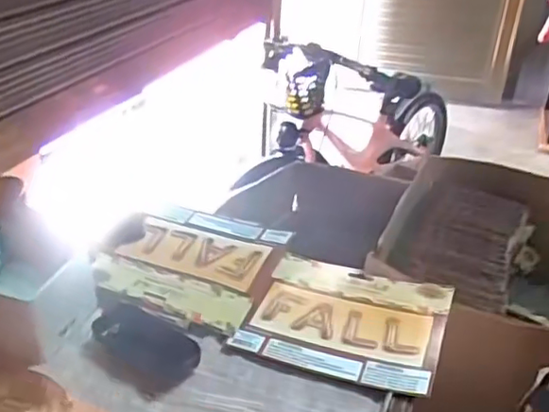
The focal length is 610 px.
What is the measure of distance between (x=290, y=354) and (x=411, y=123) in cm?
177.2

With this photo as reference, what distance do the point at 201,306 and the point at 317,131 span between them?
1164mm

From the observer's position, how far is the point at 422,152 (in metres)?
2.26

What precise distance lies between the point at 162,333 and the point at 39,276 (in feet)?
0.54

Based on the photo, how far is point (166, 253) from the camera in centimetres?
67.0

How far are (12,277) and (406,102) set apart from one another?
5.426ft

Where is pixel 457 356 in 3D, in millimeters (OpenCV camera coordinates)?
(286, 236, 959)

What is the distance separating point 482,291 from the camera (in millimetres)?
1084

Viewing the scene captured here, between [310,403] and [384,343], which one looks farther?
[384,343]

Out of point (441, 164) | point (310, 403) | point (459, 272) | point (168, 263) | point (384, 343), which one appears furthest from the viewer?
point (441, 164)

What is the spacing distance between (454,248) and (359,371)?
26.44 inches

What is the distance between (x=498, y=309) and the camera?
3.424 feet

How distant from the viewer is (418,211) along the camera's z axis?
121.7cm

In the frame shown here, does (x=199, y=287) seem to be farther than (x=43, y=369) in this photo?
Yes

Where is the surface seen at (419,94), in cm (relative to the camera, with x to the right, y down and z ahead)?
(49.8, -38.3, 214.1)

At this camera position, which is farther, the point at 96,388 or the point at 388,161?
the point at 388,161

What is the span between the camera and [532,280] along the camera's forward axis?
54.36 inches

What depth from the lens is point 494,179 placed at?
4.448 ft

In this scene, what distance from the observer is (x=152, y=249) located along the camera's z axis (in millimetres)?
676

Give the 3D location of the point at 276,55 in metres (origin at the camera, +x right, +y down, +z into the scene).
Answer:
(0.005, -0.465, 1.897)

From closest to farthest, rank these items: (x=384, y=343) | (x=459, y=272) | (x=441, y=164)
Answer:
(x=384, y=343), (x=459, y=272), (x=441, y=164)

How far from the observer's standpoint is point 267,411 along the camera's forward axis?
0.52 m
